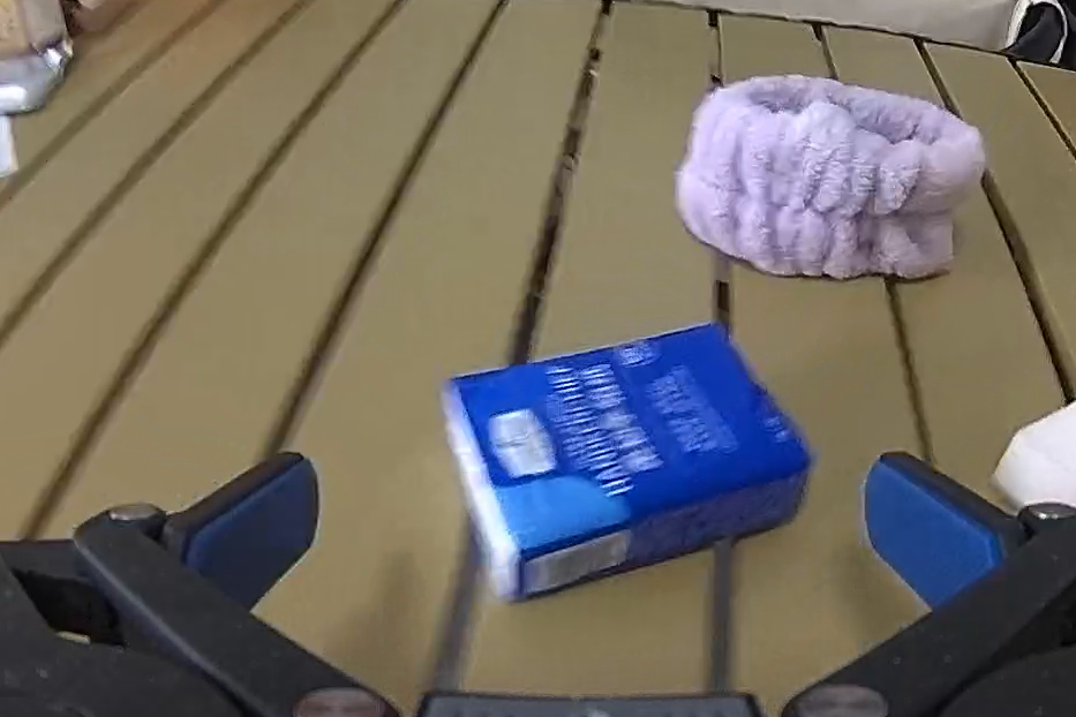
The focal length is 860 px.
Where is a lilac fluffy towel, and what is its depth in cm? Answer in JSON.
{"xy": [802, 172], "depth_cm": 25.9}
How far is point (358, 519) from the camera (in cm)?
20.4
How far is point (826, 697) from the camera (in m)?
0.061
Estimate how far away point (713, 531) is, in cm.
19.5
